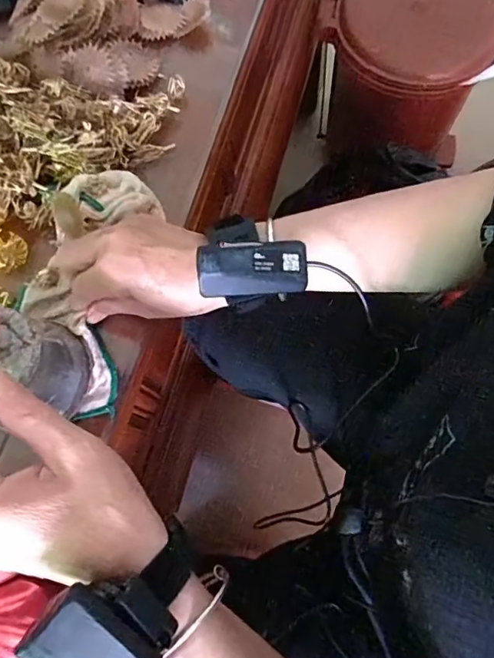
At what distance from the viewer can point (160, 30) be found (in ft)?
1.55

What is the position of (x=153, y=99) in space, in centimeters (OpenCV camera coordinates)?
(-8.4, -20.8, 44.1)

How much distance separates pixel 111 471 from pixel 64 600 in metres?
0.06

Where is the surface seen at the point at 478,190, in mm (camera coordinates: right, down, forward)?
(161, -95, 333)

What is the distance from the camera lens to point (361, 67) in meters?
0.73

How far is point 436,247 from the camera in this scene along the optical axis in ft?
1.11

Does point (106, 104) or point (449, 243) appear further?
point (106, 104)

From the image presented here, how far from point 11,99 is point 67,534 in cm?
36.1

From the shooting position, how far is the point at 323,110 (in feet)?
3.32

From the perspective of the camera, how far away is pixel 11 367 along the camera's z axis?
0.31m

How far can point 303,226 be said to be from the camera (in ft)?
1.13

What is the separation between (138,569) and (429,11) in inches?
34.71

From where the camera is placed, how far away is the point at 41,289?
39.4 cm

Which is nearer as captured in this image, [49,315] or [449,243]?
[449,243]

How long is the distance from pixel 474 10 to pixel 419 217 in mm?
625

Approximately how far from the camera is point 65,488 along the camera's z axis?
0.729ft

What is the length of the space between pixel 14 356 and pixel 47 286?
0.311 ft

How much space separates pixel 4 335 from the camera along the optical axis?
1.046 ft

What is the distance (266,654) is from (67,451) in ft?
0.50

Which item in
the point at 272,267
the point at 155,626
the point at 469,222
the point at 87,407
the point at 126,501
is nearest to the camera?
the point at 155,626

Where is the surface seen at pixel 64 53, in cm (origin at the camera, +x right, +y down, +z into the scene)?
(-16.8, -25.6, 45.5)

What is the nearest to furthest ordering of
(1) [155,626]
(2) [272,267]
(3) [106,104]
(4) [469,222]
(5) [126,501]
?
(1) [155,626] → (5) [126,501] → (2) [272,267] → (4) [469,222] → (3) [106,104]
